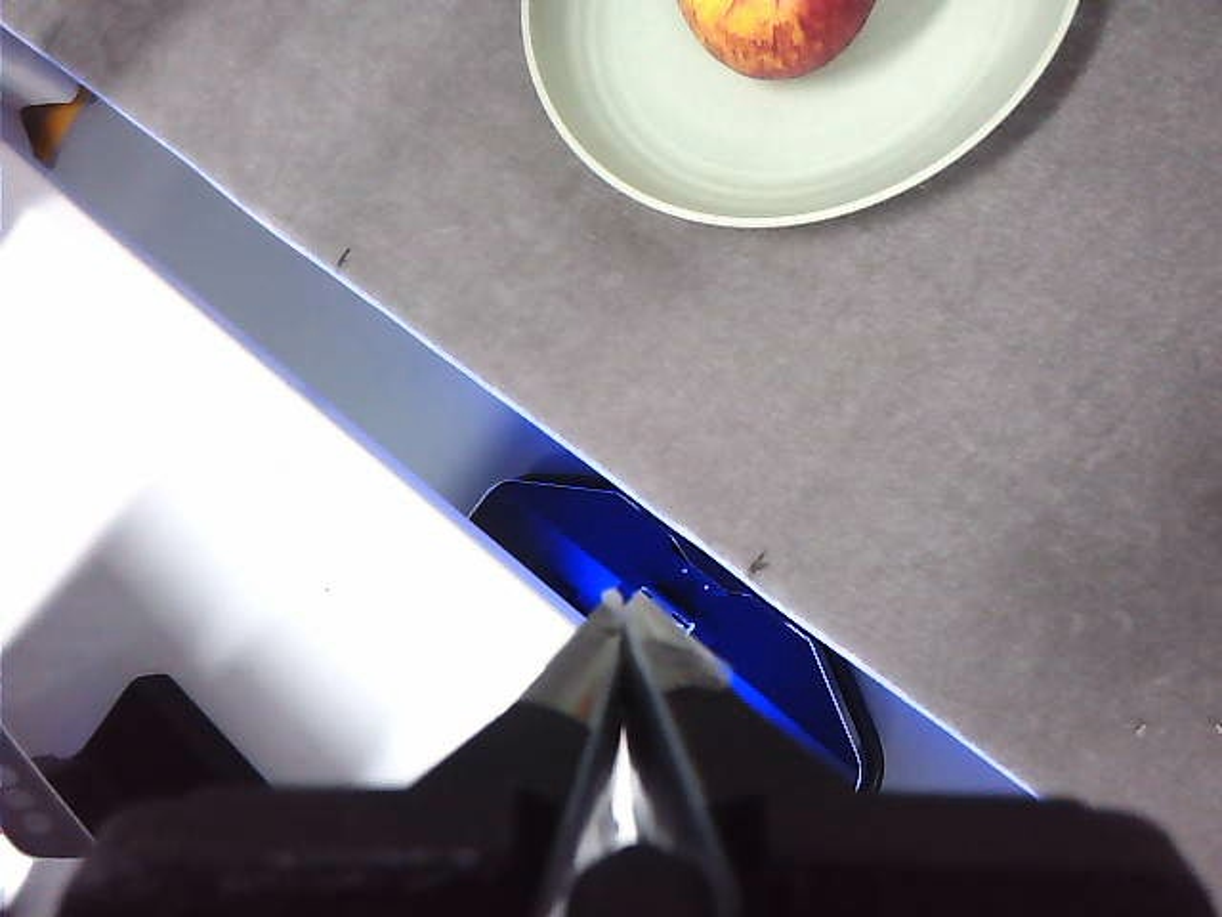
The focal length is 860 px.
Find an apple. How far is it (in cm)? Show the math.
Pixel: (774, 29)
Edge pixels: (697, 40), (852, 40)
Apparent span = 852 - 697 = 155 px
Actual span: about 5.2 cm
Distance from the camera = focal length * actual span / apparent span = 860 * 5.2 / 155 = 28.9 cm
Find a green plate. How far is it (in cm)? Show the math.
Pixel: (764, 161)
Edge pixels: (548, 114), (1007, 114)
Apparent span = 1007 - 548 = 459 px
Actual span: about 16.0 cm
Distance from the camera = focal length * actual span / apparent span = 860 * 16.0 / 459 = 30.0 cm
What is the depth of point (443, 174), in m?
0.36
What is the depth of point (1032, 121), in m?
0.30
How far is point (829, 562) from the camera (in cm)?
29.8
